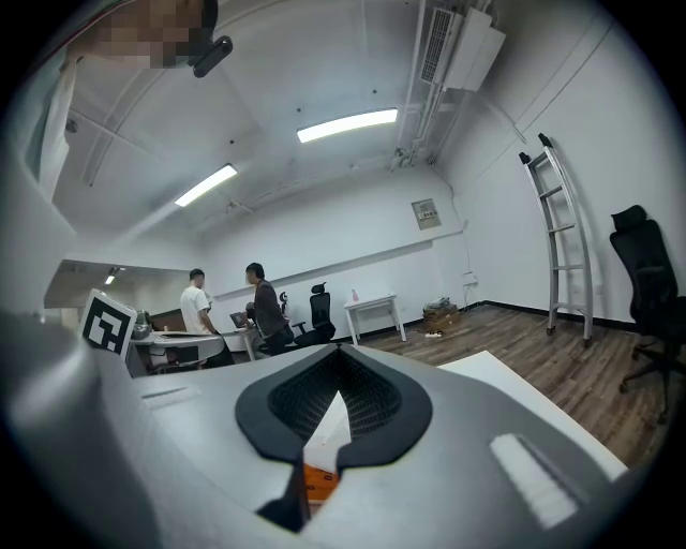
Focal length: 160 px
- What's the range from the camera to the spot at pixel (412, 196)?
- Around 95.1 inches.
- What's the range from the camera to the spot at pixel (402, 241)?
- Around 95.4 inches.
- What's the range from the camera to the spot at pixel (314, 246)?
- Around 102.8 inches.
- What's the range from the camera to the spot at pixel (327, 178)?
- Around 99.2 inches.
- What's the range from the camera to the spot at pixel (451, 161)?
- Around 77.7 inches.
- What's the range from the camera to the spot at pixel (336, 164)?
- Around 92.7 inches.
